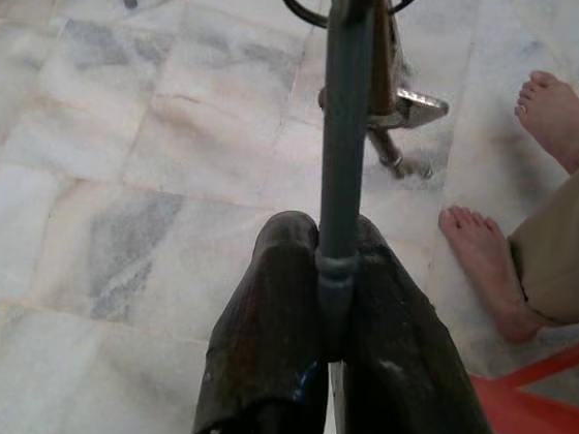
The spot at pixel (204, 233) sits 758 mm from the camera.
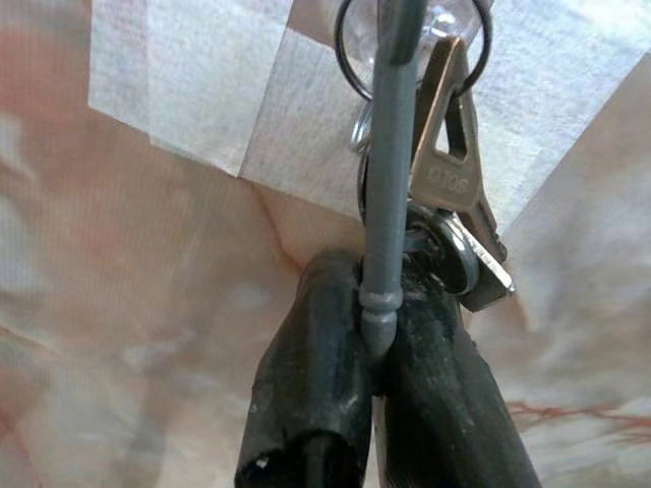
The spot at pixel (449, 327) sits 66 mm from the camera.
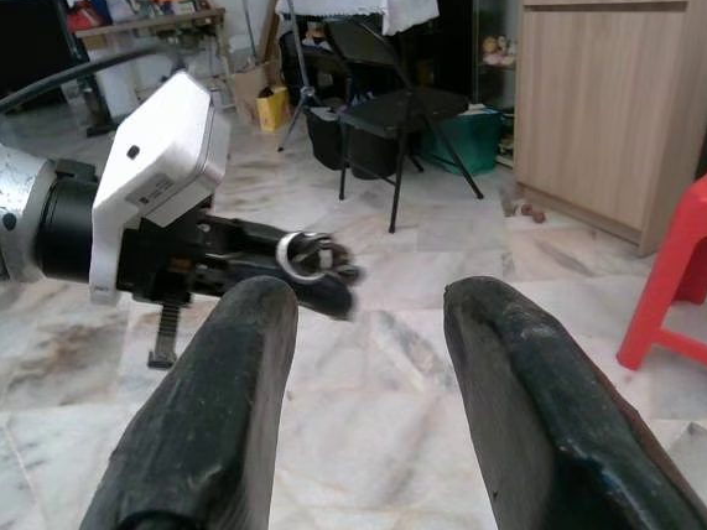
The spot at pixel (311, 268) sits 254 mm from the camera.
